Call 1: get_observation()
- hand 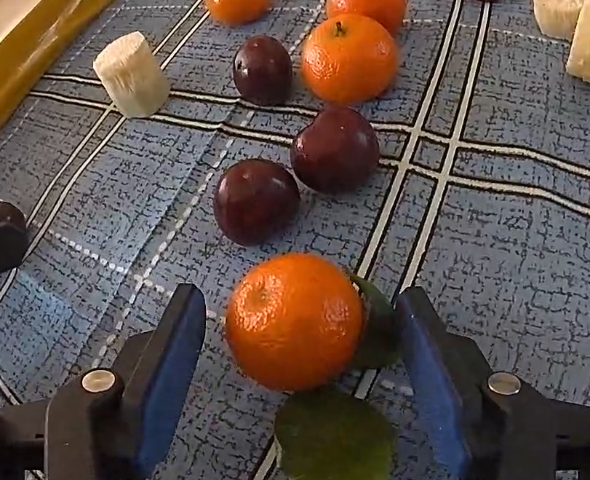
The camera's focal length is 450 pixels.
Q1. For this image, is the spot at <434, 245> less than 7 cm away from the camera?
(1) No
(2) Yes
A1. (1)

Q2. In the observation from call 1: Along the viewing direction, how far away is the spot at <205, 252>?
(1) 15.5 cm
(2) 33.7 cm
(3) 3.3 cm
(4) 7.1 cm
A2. (1)

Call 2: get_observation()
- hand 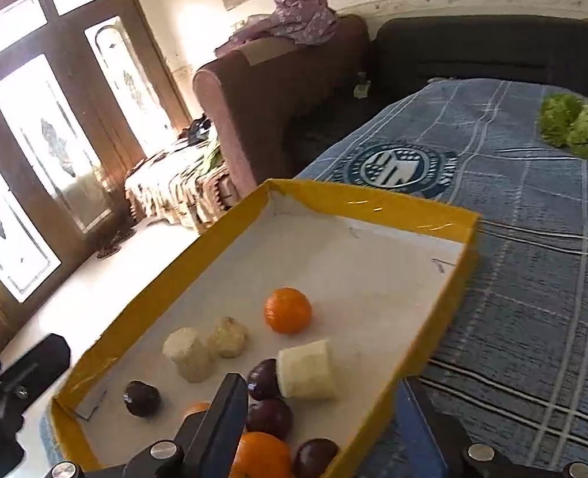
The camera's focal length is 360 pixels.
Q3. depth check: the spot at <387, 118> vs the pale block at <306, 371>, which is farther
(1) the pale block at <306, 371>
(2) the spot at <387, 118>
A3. (2)

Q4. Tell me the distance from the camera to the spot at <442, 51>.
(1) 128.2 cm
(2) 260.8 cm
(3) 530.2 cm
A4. (1)

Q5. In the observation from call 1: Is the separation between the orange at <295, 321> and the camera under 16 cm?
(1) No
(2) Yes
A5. (2)

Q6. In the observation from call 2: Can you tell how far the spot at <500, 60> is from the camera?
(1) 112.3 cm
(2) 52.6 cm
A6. (1)

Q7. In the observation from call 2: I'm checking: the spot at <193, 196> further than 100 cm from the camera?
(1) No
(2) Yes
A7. (2)

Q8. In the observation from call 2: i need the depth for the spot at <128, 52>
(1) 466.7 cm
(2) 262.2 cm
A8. (2)

